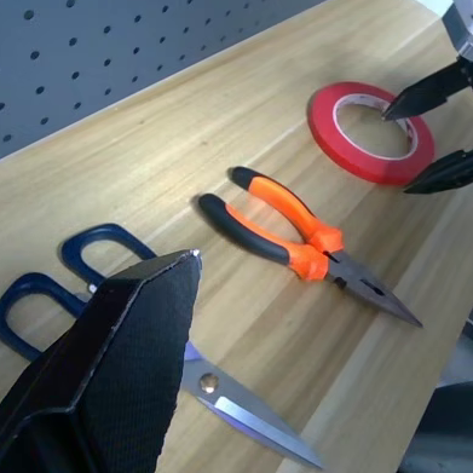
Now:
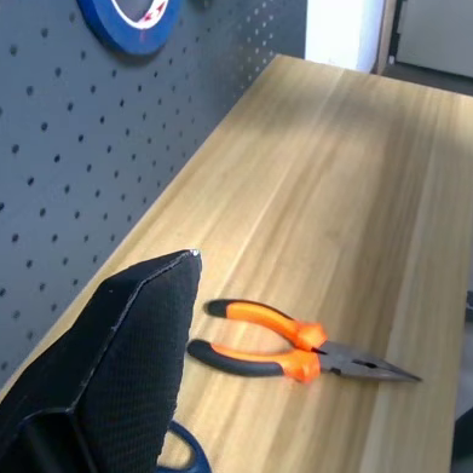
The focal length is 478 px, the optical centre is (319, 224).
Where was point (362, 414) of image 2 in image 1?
[352, 333]
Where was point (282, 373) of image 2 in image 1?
[287, 261]
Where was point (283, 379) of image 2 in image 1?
[285, 269]
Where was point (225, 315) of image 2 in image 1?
[248, 186]
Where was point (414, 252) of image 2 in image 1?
[453, 208]
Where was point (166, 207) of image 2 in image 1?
[222, 65]
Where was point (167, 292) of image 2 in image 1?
on the gripper
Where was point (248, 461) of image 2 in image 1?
[223, 330]
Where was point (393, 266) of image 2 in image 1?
[428, 212]
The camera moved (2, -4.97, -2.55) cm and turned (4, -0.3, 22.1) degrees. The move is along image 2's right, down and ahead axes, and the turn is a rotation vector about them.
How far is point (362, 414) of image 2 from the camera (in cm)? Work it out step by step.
Match in image 1: (352, 333)
Lens distortion: small
With the camera's turn undone = (352, 333) rotated by (-4, 0.3, -22.1) degrees = (401, 347)
Disparity in y = 347 − 414 = -67 px
Pixels from centre = 347 − 224 = 123 px
Depth = (focal length × move down − pixels from centre × move ahead) / disparity = (478 × (-4.97) − 123 × (-2.55)) / (-67) = (-2375.66 − (-313.65)) / (-67) = -2062.01 / (-67) = 30.8 cm
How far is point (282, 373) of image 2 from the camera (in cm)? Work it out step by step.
Match in image 1: (287, 261)
Lens distortion: small
With the camera's turn undone = (287, 261) rotated by (-4, 0.3, -22.1) degrees = (312, 303)
Disparity in y = 303 − 373 = -70 px
Pixels from centre = 303 − 224 = 79 px
Depth = (focal length × move down − pixels from centre × move ahead) / disparity = (478 × (-4.97) − 79 × (-2.55)) / (-70) = (-2375.66 − (-201.45)) / (-70) = -2174.21 / (-70) = 31.1 cm
